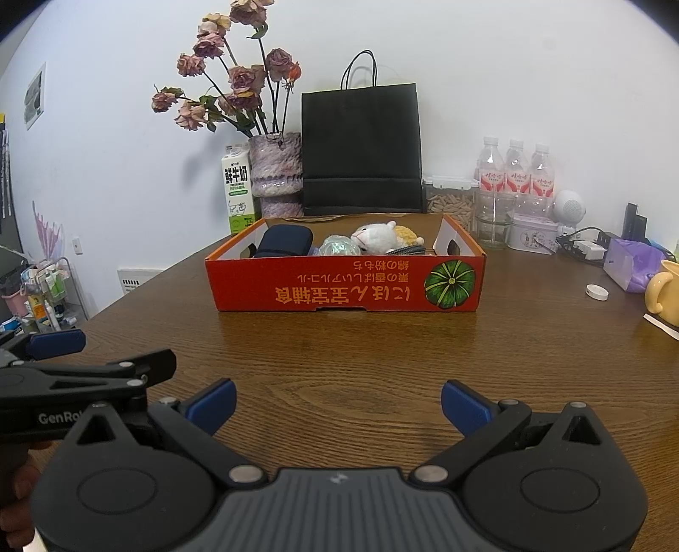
> Depth comparison between the spot at pixel (423,231) and the spot at pixel (95,154): which is farther? Format: JSON
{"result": "spot at pixel (95,154)"}
> Depth comparison between the spot at pixel (312,399) and the spot at pixel (517,239): which is farther? Format: JSON
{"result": "spot at pixel (517,239)"}
> Depth comparison between the spot at pixel (511,440) and the spot at pixel (499,169): which is farther? Format: JSON
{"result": "spot at pixel (499,169)"}
> Say how far the spot at pixel (423,231) is from the spot at pixel (543,243). Use centimeters. Format: JSON
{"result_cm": 26.1}
> the depth at the spot at pixel (543,243), in centimeters? Format: JSON
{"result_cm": 52.7}
> How far off is the spot at pixel (511,440) from the spot at pixel (312,399), in centimeters? Format: JSON
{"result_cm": 19.1}
